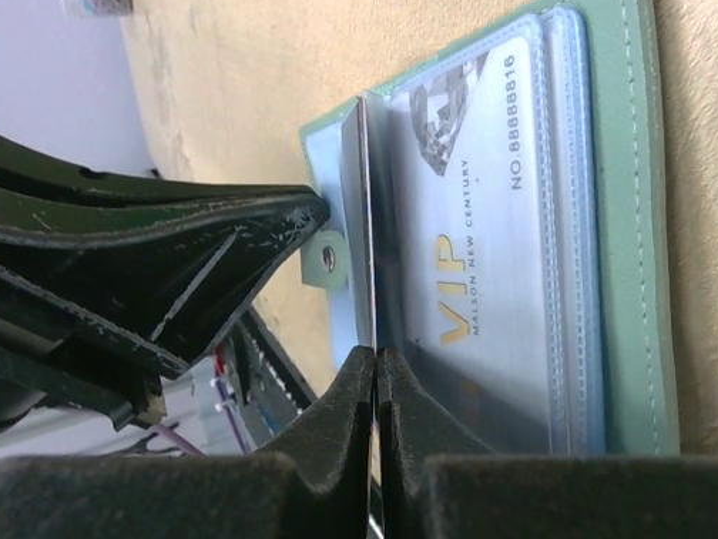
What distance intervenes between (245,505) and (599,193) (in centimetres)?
8.7

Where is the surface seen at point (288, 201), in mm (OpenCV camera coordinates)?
(-25, -24, 204)

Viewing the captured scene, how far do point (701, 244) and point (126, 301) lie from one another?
0.17m

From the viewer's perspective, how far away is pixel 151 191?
0.638 ft

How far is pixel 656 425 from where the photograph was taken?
0.318 ft

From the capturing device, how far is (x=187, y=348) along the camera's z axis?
0.21 meters

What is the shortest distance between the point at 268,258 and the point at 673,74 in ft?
0.51

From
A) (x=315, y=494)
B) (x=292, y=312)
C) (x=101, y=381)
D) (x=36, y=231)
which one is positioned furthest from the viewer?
(x=292, y=312)

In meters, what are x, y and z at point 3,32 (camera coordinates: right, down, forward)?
(-0.367, -0.245, 0.599)

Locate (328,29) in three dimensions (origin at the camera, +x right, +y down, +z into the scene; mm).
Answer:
(-10, -80, 190)

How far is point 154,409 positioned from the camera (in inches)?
7.65

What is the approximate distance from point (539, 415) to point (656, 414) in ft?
0.08

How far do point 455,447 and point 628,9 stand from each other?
0.238 feet

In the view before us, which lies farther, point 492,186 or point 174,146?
point 174,146

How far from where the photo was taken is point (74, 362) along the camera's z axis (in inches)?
7.18

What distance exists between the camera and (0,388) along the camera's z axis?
18.1 cm

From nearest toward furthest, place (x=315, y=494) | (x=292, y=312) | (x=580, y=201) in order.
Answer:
(x=315, y=494), (x=580, y=201), (x=292, y=312)

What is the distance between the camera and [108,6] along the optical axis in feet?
1.68

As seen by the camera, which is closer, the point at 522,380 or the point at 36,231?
the point at 522,380

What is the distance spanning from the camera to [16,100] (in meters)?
0.63

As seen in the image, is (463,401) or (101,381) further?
(101,381)

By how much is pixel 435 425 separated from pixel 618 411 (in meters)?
0.04

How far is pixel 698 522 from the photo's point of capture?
0.100 ft
